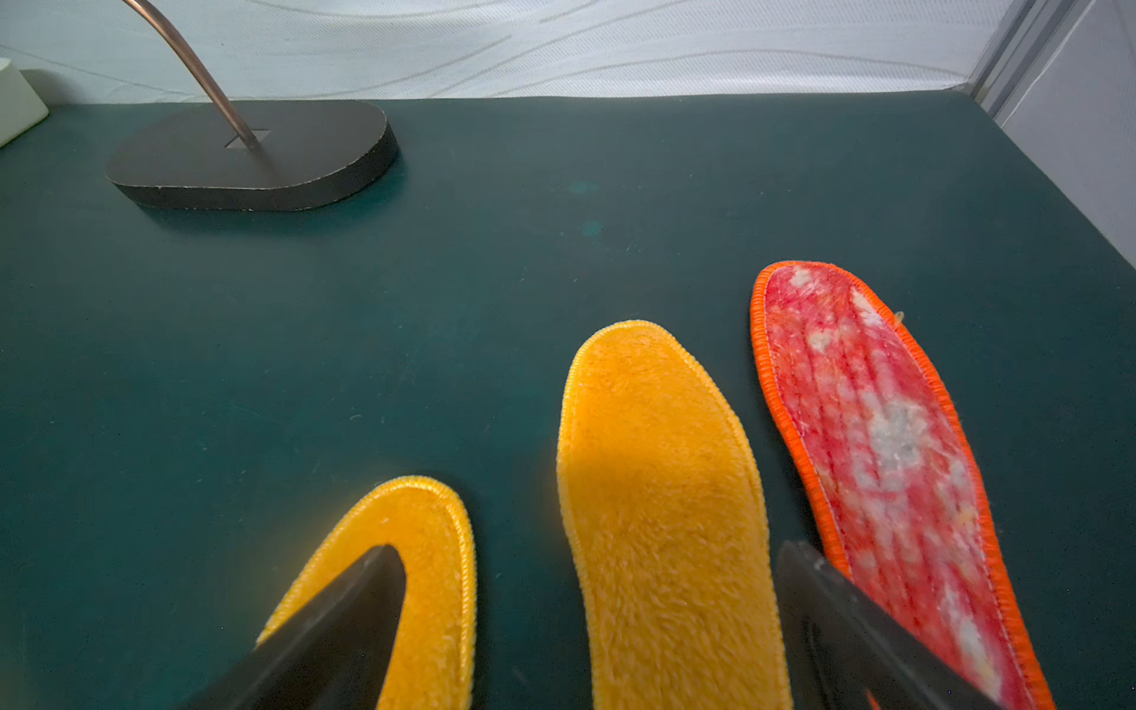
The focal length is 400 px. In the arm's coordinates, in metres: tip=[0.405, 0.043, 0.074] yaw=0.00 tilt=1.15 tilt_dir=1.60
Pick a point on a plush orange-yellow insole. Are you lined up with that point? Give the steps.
Plush orange-yellow insole: at (657, 493)
Where the gripper would land if it went straight down: (598, 617)
Offset right in the picture ≈ 0.025 m
Offset up in the picture ≈ 0.040 m
Picture right, in the arm's axes = (cos(yaw), sin(yaw)) = (cos(0.00), sin(0.00)) = (1.000, 0.000)
Picture up, in the arm's axes = (-sin(yaw), cos(yaw)) = (0.000, 1.000)
Move = offset right * picture right + offset up * picture up = 0.025 * (1.000, 0.000) + 0.040 * (0.000, 1.000) = (0.025, 0.040) m
New position = tip + move = (0.405, 0.043) + (0.025, 0.040) = (0.430, 0.083) m
Length of the move = sqrt(0.025^2 + 0.040^2) = 0.047 m
Lined up (within 0.02 m)? 0.047 >= 0.02, so no
